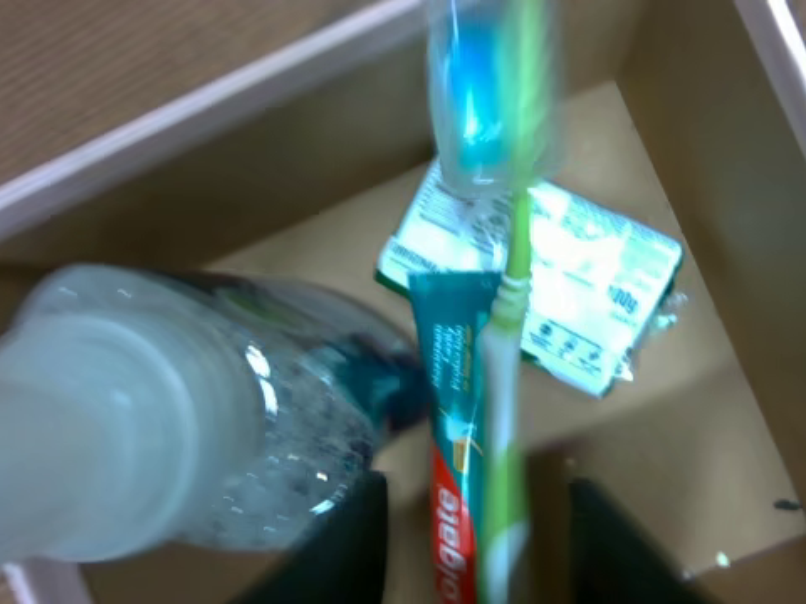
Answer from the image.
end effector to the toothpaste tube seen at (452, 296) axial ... 8.8 cm
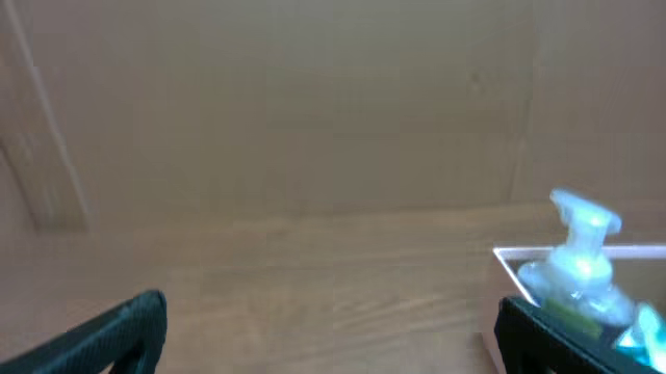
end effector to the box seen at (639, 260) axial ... 18.2 cm
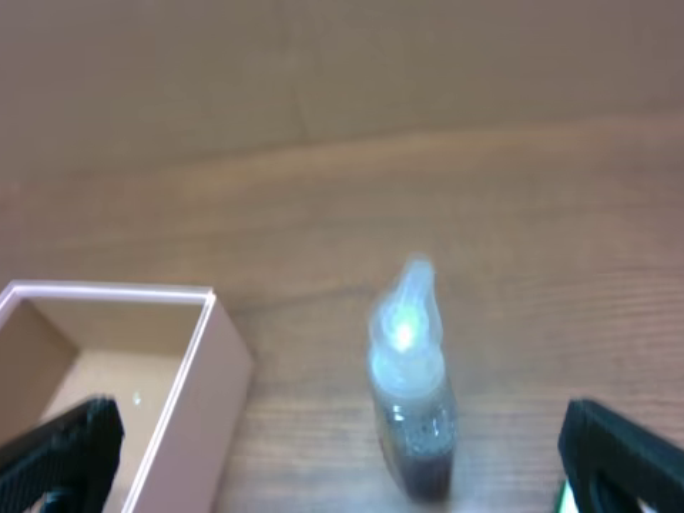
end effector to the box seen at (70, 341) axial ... 28.6 cm
